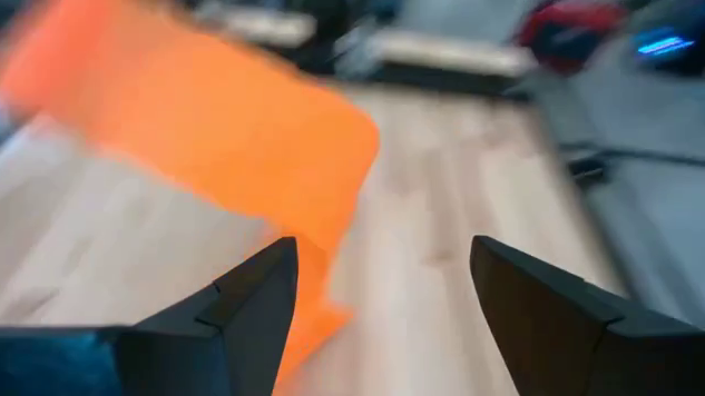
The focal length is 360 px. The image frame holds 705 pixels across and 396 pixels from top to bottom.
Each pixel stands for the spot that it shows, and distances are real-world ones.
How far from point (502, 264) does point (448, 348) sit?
293mm

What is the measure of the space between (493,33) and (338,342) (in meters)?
2.722

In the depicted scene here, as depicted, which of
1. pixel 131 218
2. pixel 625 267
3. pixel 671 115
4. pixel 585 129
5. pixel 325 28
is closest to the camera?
pixel 131 218

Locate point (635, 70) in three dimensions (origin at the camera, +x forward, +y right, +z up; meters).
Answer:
(2.494, 1.985, 0.895)

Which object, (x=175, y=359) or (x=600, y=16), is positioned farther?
(x=600, y=16)

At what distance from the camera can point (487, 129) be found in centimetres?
56.8

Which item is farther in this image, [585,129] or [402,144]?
[585,129]

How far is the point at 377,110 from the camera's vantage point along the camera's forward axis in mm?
557

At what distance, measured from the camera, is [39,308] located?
31.3 centimetres

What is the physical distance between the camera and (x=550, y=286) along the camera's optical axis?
73mm

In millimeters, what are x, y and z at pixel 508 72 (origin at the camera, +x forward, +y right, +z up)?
(656, 286, 230)

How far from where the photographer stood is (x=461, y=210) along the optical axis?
1.493 ft

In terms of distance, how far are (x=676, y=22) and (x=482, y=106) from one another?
9.907 feet

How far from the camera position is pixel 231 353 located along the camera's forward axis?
61 millimetres

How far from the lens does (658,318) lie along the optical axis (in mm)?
61

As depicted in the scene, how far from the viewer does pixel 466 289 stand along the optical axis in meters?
0.386

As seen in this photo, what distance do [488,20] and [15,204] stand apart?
2946mm

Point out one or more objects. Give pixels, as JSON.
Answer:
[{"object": "band", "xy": [221, 131]}]
